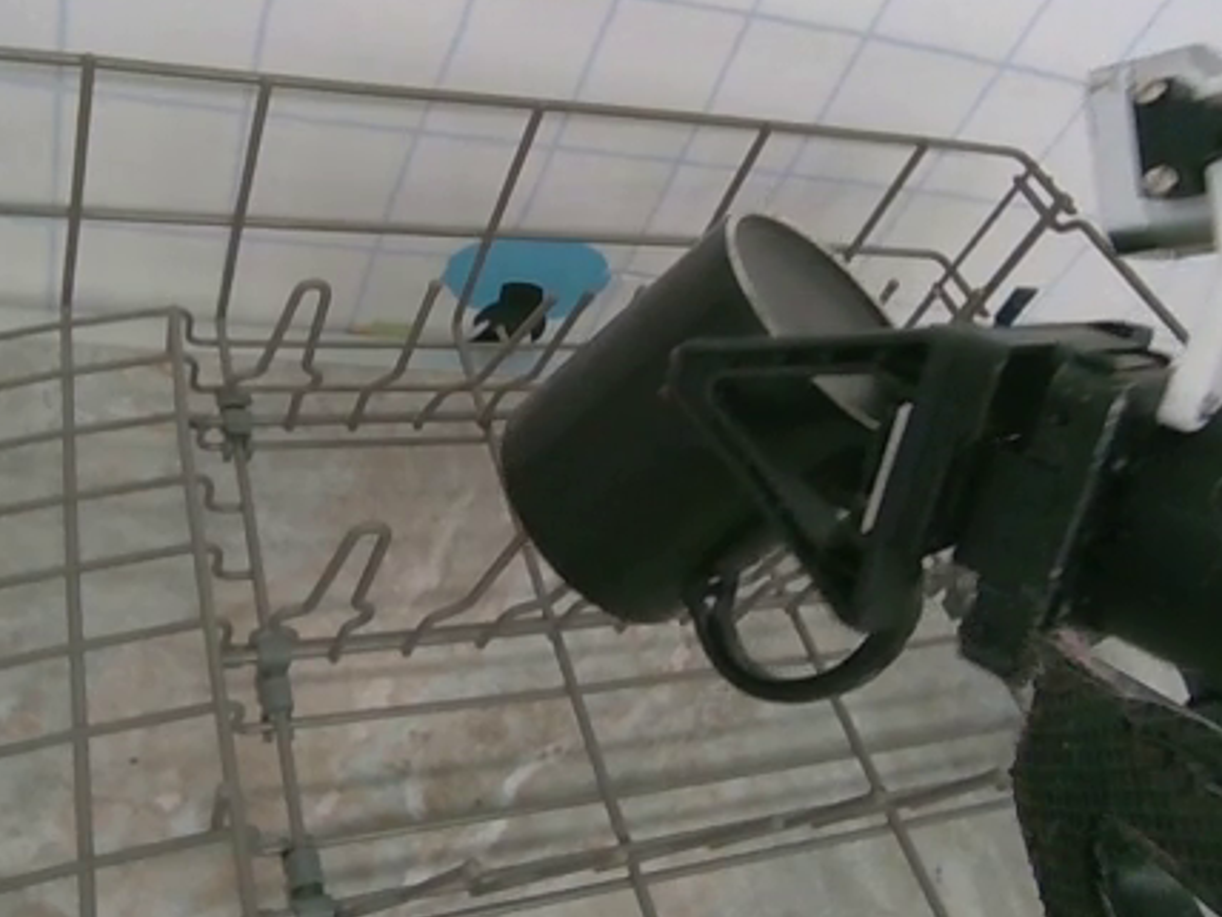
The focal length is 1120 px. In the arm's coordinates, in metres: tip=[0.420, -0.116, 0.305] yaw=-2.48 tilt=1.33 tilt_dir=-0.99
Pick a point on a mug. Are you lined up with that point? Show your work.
Mug: pixel (660, 458)
Where the gripper would land, going straight down: below the picture
Gap right in the picture ≈ 0.081 m
Gap up in the picture ≈ 0.142 m
Picture right, in the arm's axes = (cos(yaw), sin(yaw)) = (cos(-2.48), sin(-2.48)) = (-0.789, -0.614)
Picture up, in the arm's axes = (-sin(yaw), cos(yaw)) = (0.614, -0.789)
Move = gap right · picture right + gap up · picture up = 0.081 · (-0.789, -0.614) + 0.142 · (0.614, -0.789) = (0.023, -0.162) m
Goal = tip + move = (0.420, -0.116) + (0.023, -0.162) = (0.443, -0.278) m
Length of the move = √(0.023² + (-0.162)²) = 0.164 m
Lined up (within 0.02 m)? 0.164 ≥ 0.02, so no
